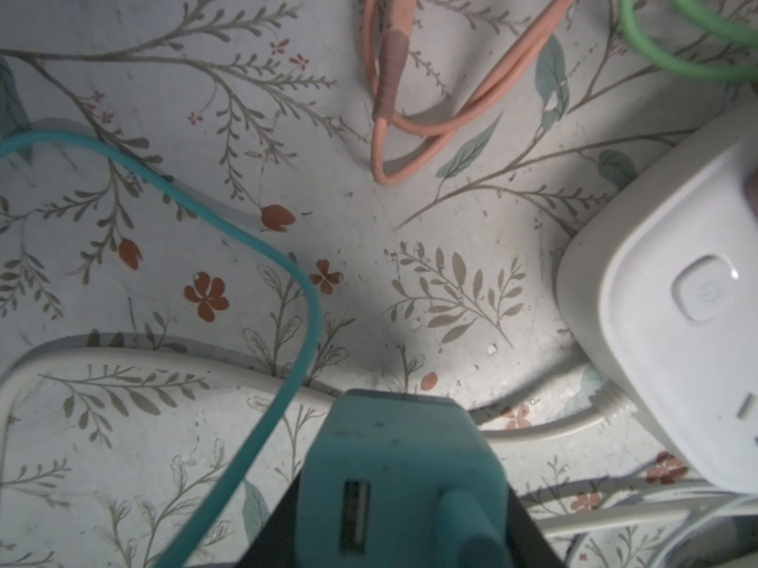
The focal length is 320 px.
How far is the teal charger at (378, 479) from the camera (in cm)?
6.2
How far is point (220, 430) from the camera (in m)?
0.131
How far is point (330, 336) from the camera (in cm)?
12.4
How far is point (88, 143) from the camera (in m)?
0.112
